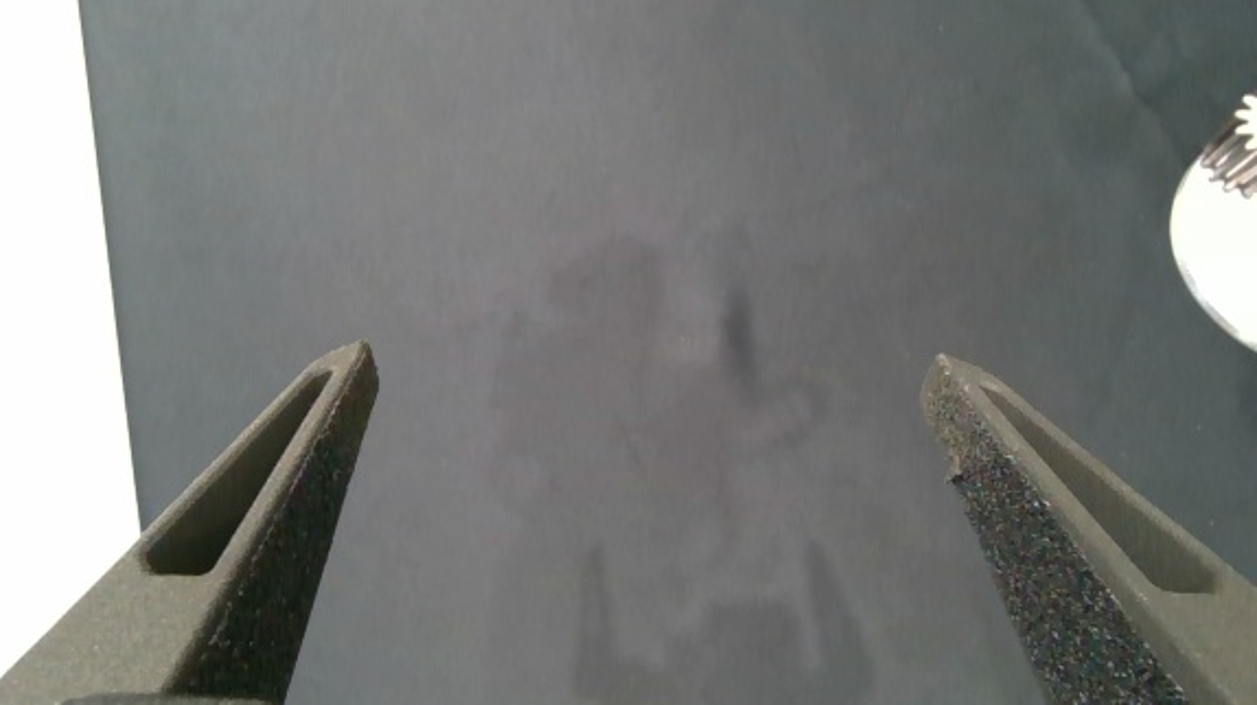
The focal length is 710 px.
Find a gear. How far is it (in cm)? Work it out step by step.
Pixel: (1244, 160)
Endpoints: (1246, 97), (1246, 195)
Size in pixels = 195 - 97 = 98 px
Physical size ≈ 4.5 cm
Depth = focal length * physical size / size in pixels = 710 * 4.5 / 98 = 32.6 cm
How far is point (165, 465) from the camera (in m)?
0.404
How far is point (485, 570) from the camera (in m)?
0.360
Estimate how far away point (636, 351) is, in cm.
37.6
